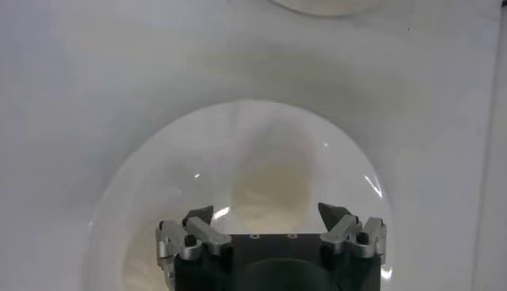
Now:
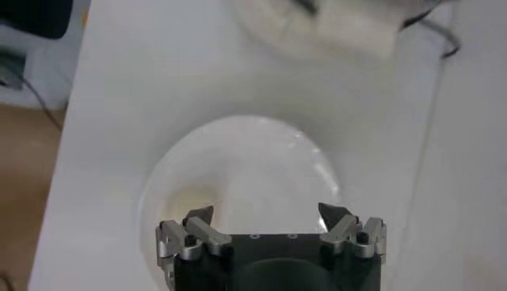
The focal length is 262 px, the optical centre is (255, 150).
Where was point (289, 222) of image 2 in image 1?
hidden
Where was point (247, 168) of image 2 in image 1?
[251, 181]
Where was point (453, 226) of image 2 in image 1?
out of view
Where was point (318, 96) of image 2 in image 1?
[344, 67]
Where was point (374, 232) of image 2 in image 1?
on the gripper
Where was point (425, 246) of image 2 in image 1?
out of view
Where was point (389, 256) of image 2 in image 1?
[460, 285]
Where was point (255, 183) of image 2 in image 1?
[265, 201]
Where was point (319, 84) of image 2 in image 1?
[343, 50]
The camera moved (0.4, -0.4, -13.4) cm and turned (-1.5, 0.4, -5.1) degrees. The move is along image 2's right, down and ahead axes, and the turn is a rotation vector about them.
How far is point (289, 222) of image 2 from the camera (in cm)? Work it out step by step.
In image 1: hidden, so can't triangulate
Estimated depth ≈ 42.9 cm
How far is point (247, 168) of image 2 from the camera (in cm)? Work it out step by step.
In image 1: (251, 181)
Lens distortion: small
Corrected for the turn = (251, 181) rotated by (1.5, -0.4, 5.1) degrees = (247, 174)
Shift in y = 174 - 168 = 6 px, too small to triangulate
Estimated depth ≈ 40.6 cm
